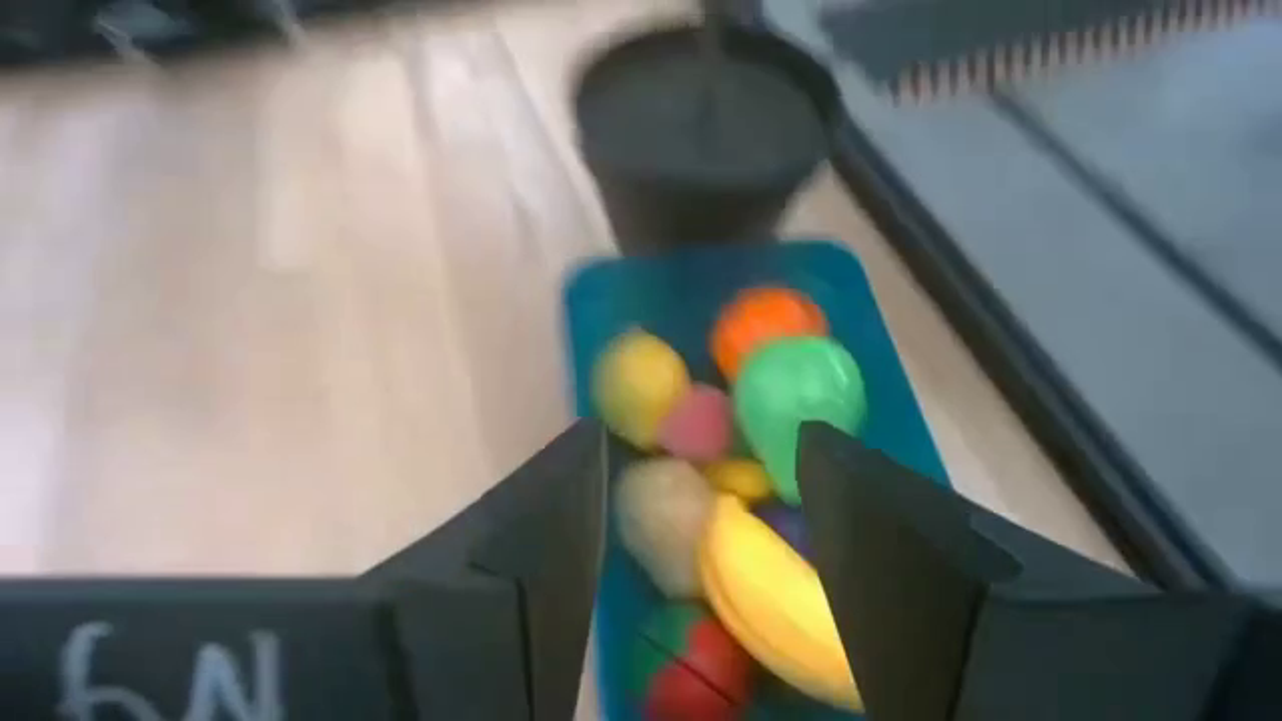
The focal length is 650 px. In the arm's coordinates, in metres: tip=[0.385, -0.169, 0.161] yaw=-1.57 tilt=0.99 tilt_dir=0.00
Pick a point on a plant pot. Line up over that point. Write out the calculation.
Plant pot: pixel (700, 121)
Where the gripper would land: (672, 645)
Gap right in the picture: about 0.018 m
Gap up in the picture: about 0.217 m
Picture right, in the arm's axes = (cos(yaw), sin(yaw)) = (cos(-1.57), sin(-1.57)) = (0.001, -1.000)
Picture up, in the arm's axes = (-sin(yaw), cos(yaw)) = (1.000, 0.001)
Move = gap right * picture right + gap up * picture up = 0.018 * (0.001, -1.000) + 0.217 * (1.000, 0.001) = (0.217, -0.018) m
Goal = tip + move = (0.385, -0.169) + (0.217, -0.018) = (0.602, -0.187) m
Length of the move = sqrt(0.217^2 + (-0.018)^2) = 0.218 m
Lined up before the move (within 0.02 m)? 0.218 >= 0.02, so no
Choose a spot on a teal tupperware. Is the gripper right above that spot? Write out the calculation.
Teal tupperware: pixel (896, 433)
Where the gripper would land: (672, 645)
Gap right in the picture: about 0.088 m
Gap up in the picture: about 0.074 m
Picture right, in the arm's axes = (cos(yaw), sin(yaw)) = (cos(-1.57), sin(-1.57)) = (0.001, -1.000)
Picture up, in the arm's axes = (-sin(yaw), cos(yaw)) = (1.000, 0.001)
Move = gap right * picture right + gap up * picture up = 0.088 * (0.001, -1.000) + 0.074 * (1.000, 0.001) = (0.074, -0.088) m
Goal = tip + move = (0.385, -0.169) + (0.074, -0.088) = (0.459, -0.257) m
Length of the move = sqrt(0.074^2 + (-0.088)^2) = 0.115 m
Lined up (within 0.02 m)? 0.115 >= 0.02, so no
